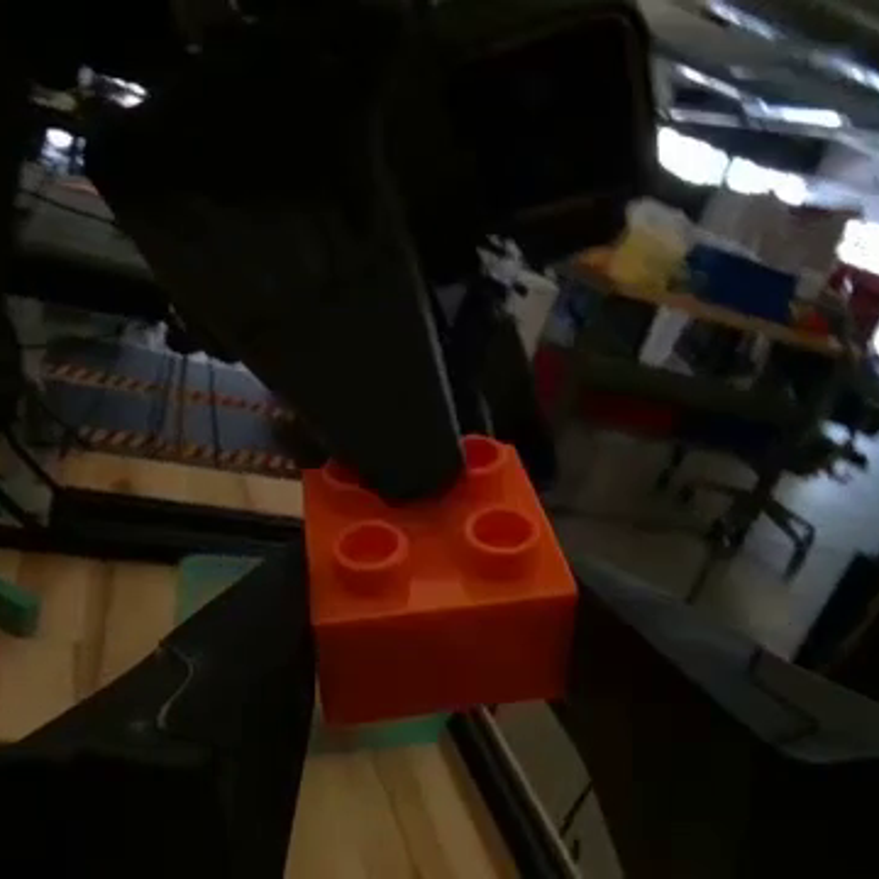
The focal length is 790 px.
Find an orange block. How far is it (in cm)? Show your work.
Location: (438, 599)
Edge pixels: (309, 593), (566, 560)
Size in the image = √((566 - 309)² + (593 - 560)²) = 259 px
True size ≈ 3.1 cm
Distance from the camera = focal length × true size / size in the image = 790 × 3.1 / 259 = 9.5 cm
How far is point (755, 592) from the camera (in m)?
3.166
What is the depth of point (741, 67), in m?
4.295
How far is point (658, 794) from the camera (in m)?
0.076
